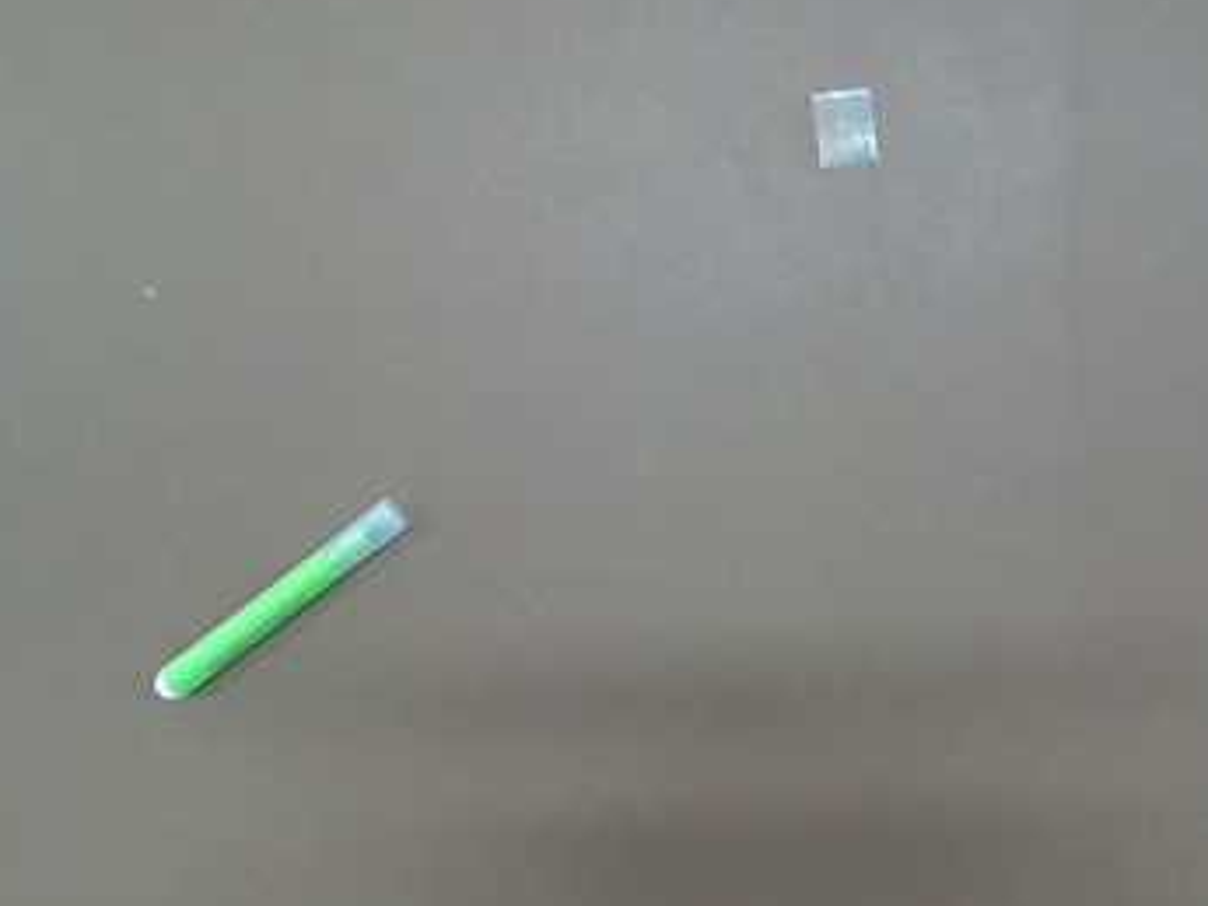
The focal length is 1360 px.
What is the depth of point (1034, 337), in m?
0.57
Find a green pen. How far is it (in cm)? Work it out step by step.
Location: (278, 603)
Endpoints: (159, 695), (401, 510)
Span in the image = √((401 − 159)² + (695 − 510)²) = 305 px
True span ≈ 13.4 cm
Distance = focal length × true span / span in the image = 1360 × 13.4 / 305 = 59.8 cm
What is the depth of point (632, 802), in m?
0.59
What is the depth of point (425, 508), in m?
0.58
